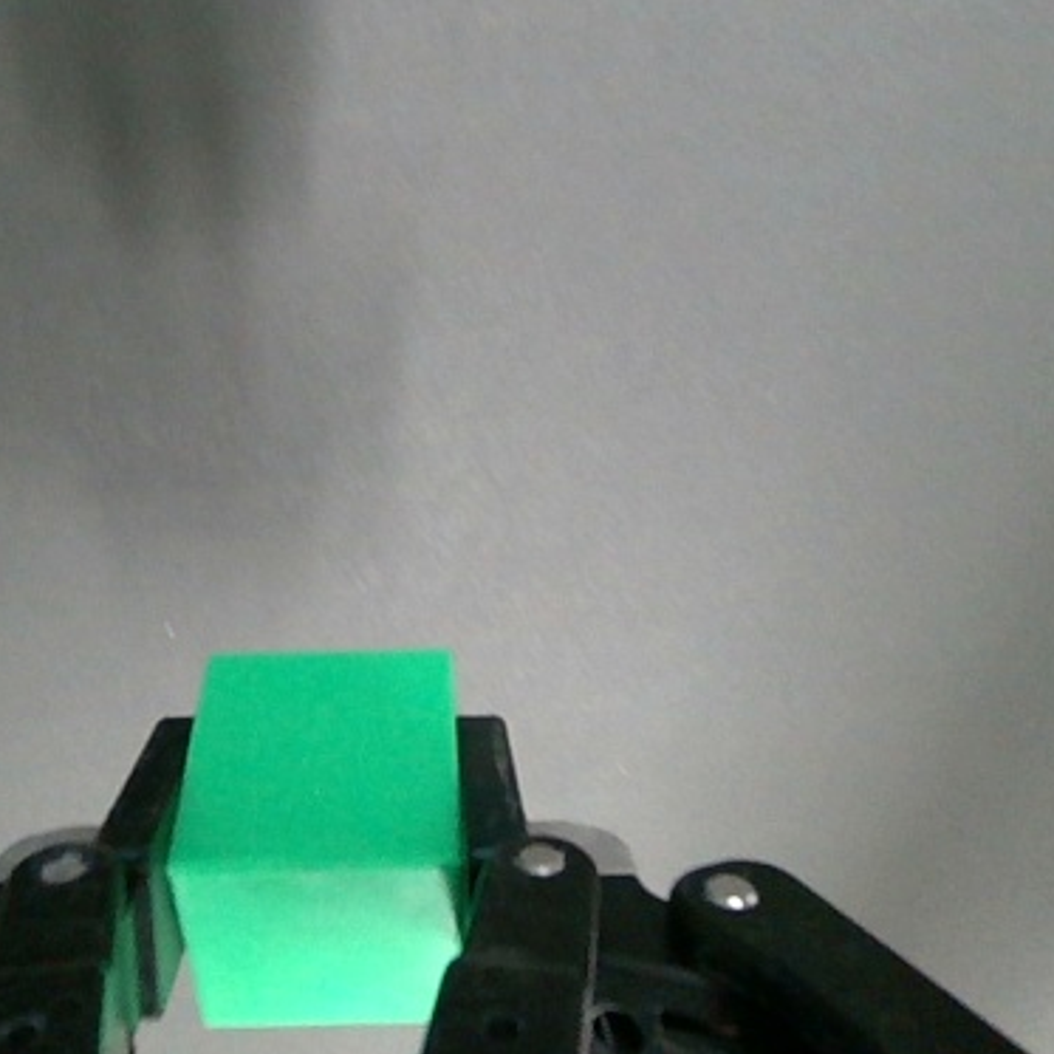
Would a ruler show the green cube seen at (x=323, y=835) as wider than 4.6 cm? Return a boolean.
False
